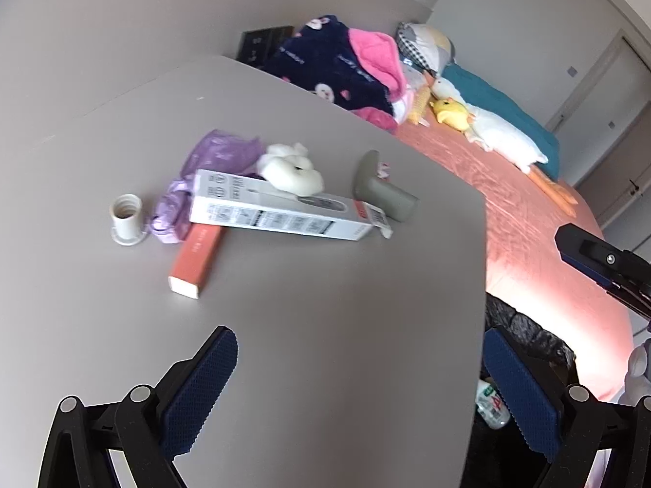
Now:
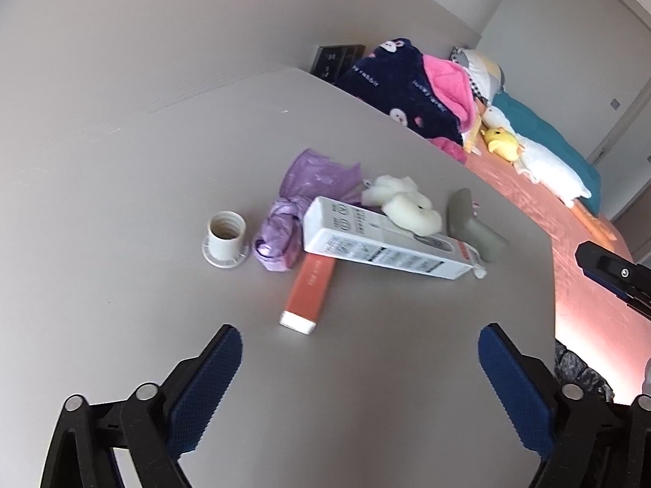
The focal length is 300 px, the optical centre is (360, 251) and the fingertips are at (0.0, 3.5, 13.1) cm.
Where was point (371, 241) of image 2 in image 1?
[247, 205]
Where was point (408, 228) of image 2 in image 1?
[287, 190]
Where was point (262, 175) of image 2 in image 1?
[164, 158]
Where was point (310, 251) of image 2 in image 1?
[195, 221]
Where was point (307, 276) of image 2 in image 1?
[192, 244]
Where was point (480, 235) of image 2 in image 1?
[386, 195]
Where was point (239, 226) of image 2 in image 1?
[135, 205]
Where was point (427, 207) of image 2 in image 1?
[306, 168]
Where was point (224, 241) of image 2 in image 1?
[123, 220]
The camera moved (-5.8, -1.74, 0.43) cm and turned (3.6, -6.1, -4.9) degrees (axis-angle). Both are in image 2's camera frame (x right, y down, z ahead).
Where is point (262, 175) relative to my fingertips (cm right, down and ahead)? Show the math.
Same point in image 1: (164, 158)
Lens distortion: too large to triangulate
Depth by eye ≈ 24.5 cm
Right of the camera ≈ -8.5 cm
Down from the camera ≈ -6.7 cm
From the fingertips = (right, down, depth) − fingertips = (-8.5, -6.7, 24.5) − (0.0, 3.5, 13.1) = (-8.5, -10.2, 11.4) cm
Would the fingertips close on that exact spot? no
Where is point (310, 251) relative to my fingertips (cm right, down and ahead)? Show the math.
Same point in image 1: (195, 221)
Lens distortion: too large to triangulate
Depth by eye ≈ 18.4 cm
Right of the camera = (x − centre x) × depth / focal length = (310 − 360) × 18.4 / 300 = -3.1 cm
Down from the camera = (y − centre y) × depth / focal length = (251 − 251) × 18.4 / 300 = 0.0 cm
From the fingertips = (right, down, depth) − fingertips = (-3.1, 0.0, 18.4) − (0.0, 3.5, 13.1) = (-3.1, -3.5, 5.3) cm
Would the fingertips close on that exact spot? no
